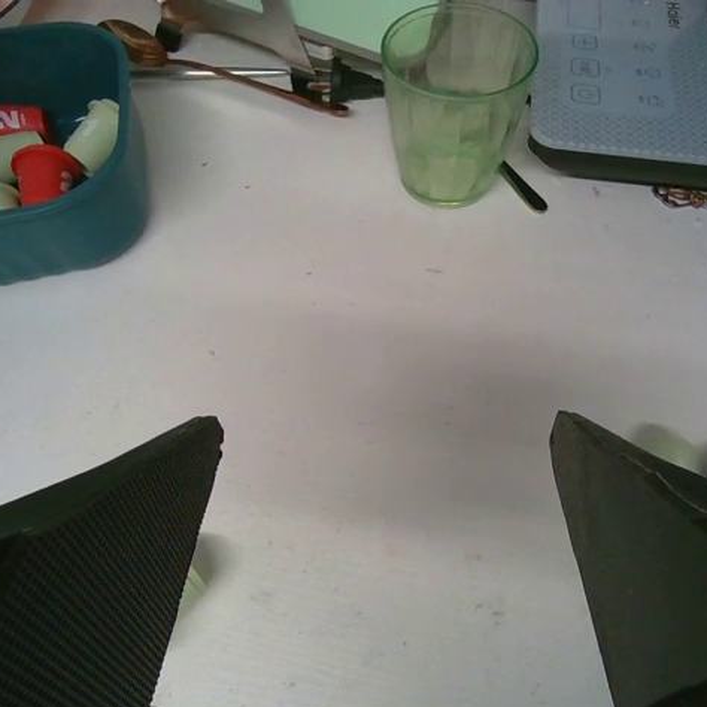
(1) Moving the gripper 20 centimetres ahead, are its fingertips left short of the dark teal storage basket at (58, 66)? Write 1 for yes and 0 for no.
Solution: 1
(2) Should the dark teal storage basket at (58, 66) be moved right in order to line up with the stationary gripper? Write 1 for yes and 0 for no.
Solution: 1
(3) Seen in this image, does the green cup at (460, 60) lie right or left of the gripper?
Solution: right
